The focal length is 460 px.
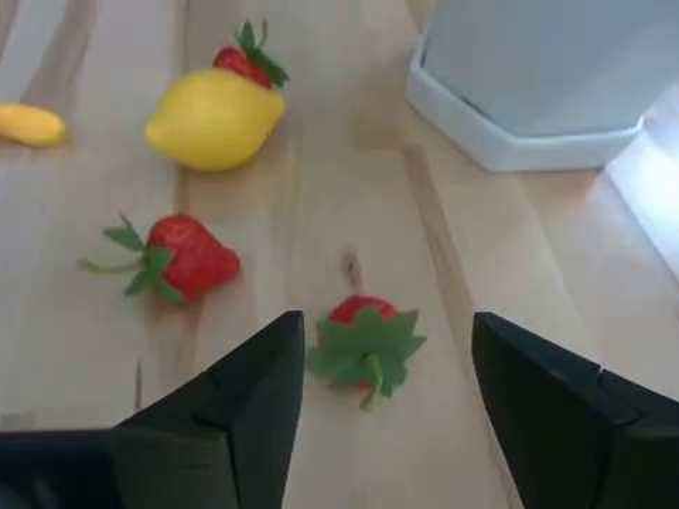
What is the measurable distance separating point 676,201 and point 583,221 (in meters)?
0.056

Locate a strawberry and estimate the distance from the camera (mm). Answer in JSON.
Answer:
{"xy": [365, 340], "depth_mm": 149}

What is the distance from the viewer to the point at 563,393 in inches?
2.78

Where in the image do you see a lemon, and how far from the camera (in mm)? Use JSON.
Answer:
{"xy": [214, 120], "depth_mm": 197}

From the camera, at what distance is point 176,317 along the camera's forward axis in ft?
0.599

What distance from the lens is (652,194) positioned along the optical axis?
22.8 centimetres

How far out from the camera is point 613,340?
184 millimetres

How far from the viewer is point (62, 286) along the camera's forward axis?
0.617ft

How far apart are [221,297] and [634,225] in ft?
0.640

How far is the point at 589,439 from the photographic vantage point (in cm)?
6.5

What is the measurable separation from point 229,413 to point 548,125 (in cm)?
20.0

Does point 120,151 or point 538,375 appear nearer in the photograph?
point 538,375

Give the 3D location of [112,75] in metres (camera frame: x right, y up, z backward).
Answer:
(-0.125, 0.099, -0.258)

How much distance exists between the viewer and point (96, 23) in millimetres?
283

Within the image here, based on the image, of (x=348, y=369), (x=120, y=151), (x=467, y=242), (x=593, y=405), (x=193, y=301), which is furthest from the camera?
(x=120, y=151)

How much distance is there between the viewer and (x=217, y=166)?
210 millimetres

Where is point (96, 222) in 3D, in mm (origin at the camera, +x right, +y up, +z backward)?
(-106, 14, -205)

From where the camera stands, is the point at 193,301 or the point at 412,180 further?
the point at 412,180

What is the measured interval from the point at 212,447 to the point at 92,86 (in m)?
0.260
